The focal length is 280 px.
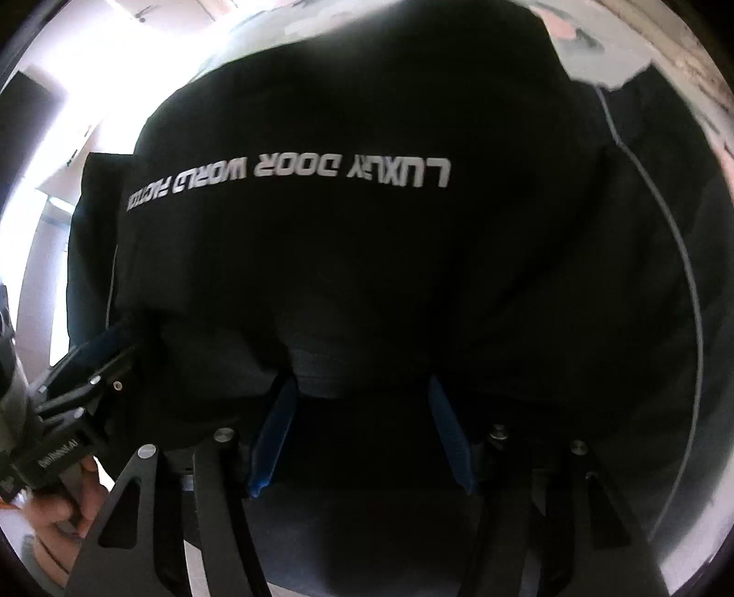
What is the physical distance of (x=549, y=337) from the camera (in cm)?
9.8

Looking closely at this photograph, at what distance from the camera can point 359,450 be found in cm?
10.5

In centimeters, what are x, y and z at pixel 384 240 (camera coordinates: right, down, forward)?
(0.6, -2.1, 10.0)

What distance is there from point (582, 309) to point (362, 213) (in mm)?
98

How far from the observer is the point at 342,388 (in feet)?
0.377

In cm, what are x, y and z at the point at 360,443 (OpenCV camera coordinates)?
(-0.3, 6.0, 10.7)

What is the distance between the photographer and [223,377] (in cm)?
11.6

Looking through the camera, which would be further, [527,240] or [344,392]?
[344,392]

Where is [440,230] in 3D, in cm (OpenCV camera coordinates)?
(2.7, -2.5, 9.9)

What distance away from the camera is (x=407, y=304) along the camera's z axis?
10.5 cm

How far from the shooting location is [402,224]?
99mm

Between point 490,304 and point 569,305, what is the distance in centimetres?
3.6

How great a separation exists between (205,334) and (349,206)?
0.286 ft

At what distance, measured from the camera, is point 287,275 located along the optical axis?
105mm

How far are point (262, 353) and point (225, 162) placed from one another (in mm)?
86

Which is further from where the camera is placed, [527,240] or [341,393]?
[341,393]

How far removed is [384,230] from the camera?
0.100 meters

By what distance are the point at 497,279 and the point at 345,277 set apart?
2.30 inches

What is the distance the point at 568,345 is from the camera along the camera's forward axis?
0.095 metres
